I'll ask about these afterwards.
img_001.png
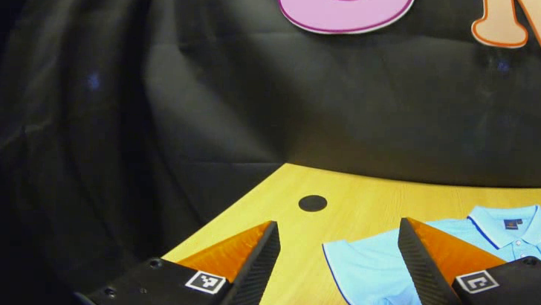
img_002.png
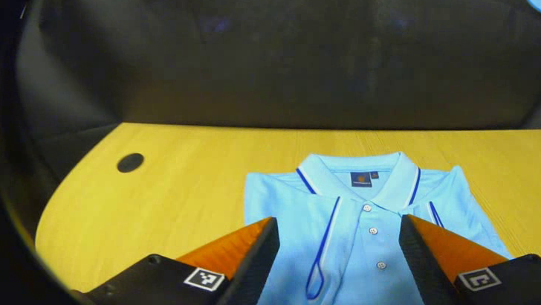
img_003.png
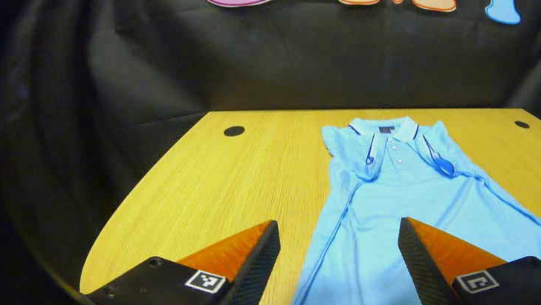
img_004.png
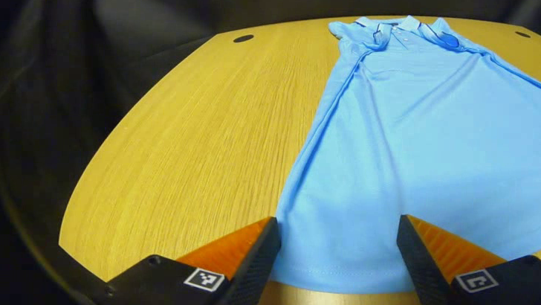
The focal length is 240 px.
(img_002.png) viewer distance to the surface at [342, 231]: 21.1 cm
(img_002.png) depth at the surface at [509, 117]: 30.6 cm
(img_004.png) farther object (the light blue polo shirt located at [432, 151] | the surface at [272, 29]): The surface at [272, 29]
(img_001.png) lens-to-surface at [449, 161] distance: 34.8 cm
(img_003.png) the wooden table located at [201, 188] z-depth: 40.0 cm
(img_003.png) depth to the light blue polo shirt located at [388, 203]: 29.8 cm
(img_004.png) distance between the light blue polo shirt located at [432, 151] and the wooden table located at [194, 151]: 23.3 cm
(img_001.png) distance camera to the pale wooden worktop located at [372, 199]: 38.7 cm
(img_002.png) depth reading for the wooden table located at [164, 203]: 27.6 cm
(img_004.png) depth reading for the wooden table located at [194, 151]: 24.9 cm
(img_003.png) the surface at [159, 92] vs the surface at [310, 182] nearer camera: The surface at [310, 182]
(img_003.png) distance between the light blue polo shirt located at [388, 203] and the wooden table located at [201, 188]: 30.0 cm
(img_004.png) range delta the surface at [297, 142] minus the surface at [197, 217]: 3.3 cm
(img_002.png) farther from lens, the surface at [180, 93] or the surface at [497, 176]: The surface at [180, 93]
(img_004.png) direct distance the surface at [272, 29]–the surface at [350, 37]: 26.3 cm
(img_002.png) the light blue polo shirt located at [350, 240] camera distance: 20.1 cm
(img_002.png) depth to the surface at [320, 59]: 31.0 cm
